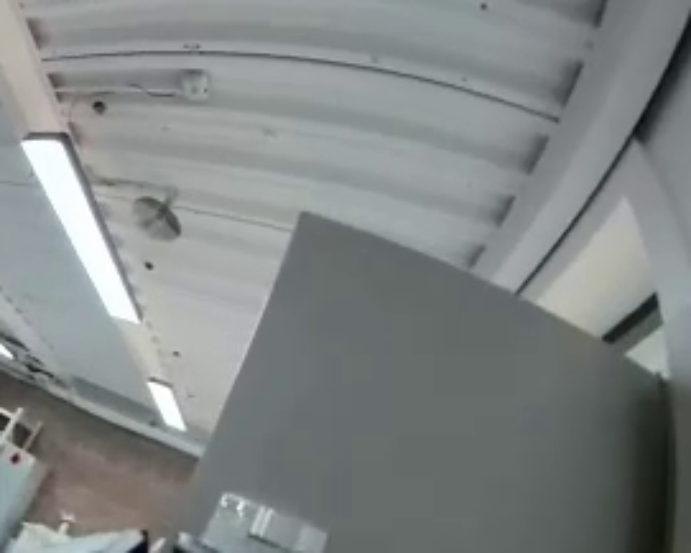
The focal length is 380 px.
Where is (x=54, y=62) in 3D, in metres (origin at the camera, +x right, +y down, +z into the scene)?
(-1.039, -0.937, 1.202)

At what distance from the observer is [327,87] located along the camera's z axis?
128.6cm

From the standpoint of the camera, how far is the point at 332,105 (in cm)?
132.9

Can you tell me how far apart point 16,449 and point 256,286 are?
4062mm

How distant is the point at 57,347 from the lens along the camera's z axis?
336.2 cm

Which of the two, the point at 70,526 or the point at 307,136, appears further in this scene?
the point at 70,526

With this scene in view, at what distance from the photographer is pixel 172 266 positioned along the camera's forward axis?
2093 mm

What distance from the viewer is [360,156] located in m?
1.461

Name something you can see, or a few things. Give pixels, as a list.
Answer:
- door panel [447,444]

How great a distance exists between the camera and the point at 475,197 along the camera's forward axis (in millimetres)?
1507

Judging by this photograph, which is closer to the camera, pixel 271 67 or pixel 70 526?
pixel 271 67

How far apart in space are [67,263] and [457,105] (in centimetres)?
246.0

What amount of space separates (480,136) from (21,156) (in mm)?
2093

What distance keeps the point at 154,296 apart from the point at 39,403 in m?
3.489

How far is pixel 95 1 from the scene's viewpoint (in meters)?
1.050

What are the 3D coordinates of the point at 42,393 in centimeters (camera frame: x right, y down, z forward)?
(-401.1, 152.1, 396.6)

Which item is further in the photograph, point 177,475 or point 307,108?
point 177,475

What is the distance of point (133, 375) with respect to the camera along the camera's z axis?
3519 millimetres
